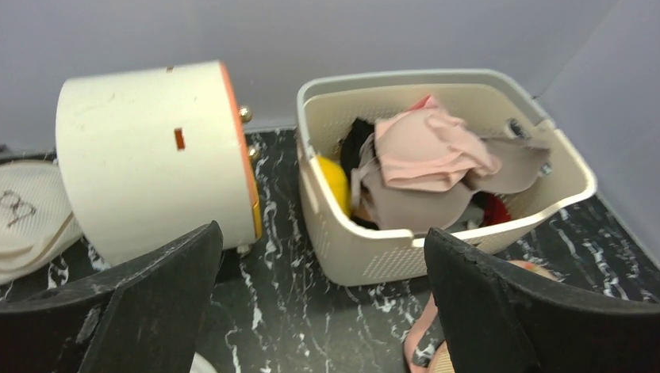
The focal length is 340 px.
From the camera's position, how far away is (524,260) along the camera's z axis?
1.940 ft

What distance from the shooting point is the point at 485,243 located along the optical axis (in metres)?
0.475

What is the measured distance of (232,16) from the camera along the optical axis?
0.522 meters

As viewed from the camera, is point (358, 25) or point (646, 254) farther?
point (646, 254)

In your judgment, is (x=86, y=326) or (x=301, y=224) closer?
(x=86, y=326)

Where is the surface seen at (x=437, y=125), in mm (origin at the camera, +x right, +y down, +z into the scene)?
(154, -87, 493)

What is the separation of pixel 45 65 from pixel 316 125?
16.26 inches

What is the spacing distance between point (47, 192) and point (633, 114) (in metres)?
1.048

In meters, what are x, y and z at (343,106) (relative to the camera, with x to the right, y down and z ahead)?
(0.022, -0.125, 0.537)

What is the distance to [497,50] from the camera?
72.1cm

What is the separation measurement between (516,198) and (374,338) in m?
0.323

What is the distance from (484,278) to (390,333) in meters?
0.440

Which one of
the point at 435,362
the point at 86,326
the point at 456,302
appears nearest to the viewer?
the point at 86,326

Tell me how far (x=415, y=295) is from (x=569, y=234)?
0.345 m

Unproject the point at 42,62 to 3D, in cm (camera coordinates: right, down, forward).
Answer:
(-42.3, -18.3, 49.5)

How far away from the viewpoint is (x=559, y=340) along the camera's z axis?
0.203 feet

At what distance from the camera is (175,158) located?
0.330 metres

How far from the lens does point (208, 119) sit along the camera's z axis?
34.5cm

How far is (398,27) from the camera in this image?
61.7 centimetres

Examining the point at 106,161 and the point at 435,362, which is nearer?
the point at 106,161

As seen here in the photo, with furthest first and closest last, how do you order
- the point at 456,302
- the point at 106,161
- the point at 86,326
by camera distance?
1. the point at 106,161
2. the point at 456,302
3. the point at 86,326

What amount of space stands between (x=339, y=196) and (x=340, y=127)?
0.141 m

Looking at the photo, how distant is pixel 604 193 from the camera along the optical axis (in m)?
0.733
